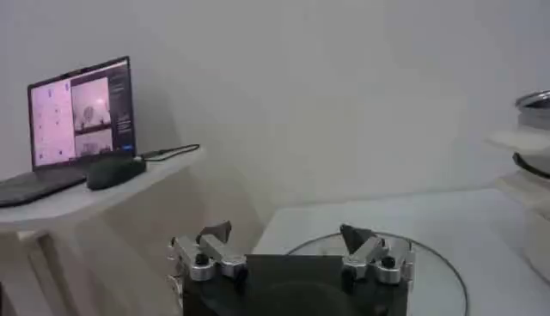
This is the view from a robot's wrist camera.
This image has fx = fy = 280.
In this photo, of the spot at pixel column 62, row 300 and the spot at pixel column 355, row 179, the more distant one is the spot at pixel column 62, row 300.
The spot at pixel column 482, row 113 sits 600 millimetres from the camera.
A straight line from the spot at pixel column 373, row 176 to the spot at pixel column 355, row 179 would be 43 millimetres long.
